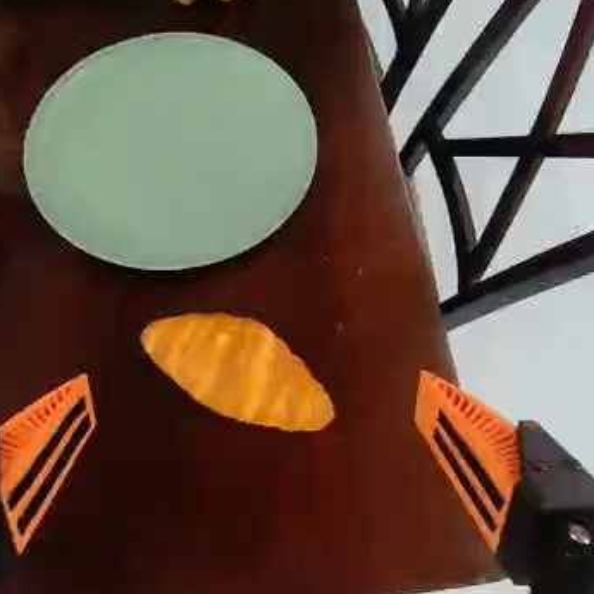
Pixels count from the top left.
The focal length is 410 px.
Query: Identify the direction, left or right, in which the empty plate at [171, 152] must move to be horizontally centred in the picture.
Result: right
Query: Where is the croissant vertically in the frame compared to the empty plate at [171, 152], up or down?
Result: down
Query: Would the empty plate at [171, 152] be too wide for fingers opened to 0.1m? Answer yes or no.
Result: yes
